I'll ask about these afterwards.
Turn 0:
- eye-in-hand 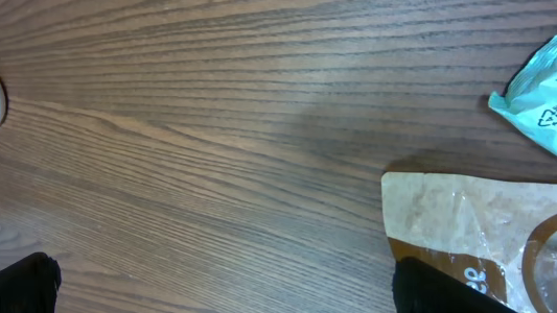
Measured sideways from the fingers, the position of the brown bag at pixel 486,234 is 5.5 inches right.
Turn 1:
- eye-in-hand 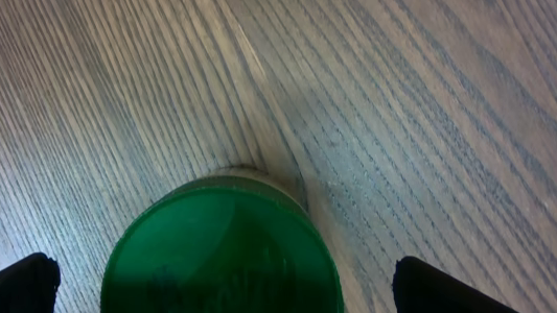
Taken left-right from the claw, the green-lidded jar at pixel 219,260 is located 0.1 inches left.
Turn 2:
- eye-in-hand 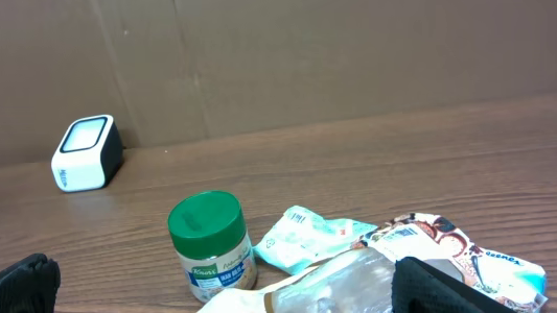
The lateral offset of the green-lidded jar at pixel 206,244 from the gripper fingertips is 0.8 inches left.
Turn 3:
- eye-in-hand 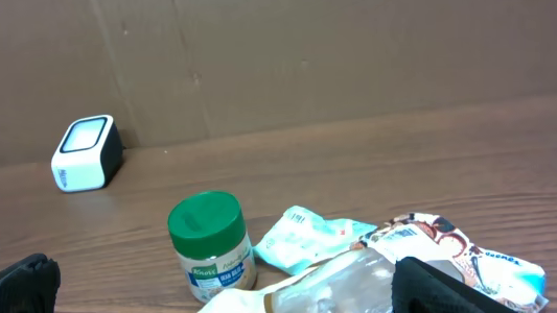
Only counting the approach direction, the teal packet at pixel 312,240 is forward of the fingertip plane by 7.4 inches.
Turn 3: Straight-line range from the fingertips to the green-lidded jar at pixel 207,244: 7.1 inches.
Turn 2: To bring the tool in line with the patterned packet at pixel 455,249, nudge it right.
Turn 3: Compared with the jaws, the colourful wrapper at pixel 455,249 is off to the right.
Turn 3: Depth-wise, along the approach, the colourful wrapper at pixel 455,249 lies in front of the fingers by 4.6 inches.
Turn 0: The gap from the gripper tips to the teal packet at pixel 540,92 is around 7.4 inches.
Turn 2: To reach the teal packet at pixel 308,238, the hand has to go right.
